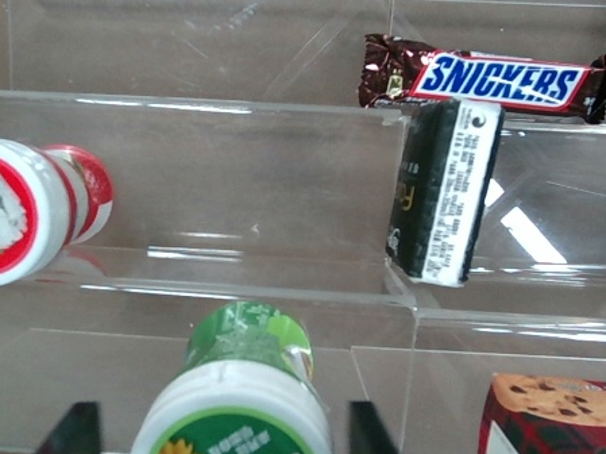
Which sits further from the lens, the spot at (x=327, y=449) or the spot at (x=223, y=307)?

spot at (x=223, y=307)

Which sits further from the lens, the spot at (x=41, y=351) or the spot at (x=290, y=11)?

spot at (x=290, y=11)

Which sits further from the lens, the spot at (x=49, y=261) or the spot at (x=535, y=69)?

spot at (x=535, y=69)

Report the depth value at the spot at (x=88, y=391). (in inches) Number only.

8.7

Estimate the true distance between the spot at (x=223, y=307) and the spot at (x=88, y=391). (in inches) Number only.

2.9

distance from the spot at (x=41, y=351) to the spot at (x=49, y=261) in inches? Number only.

2.4

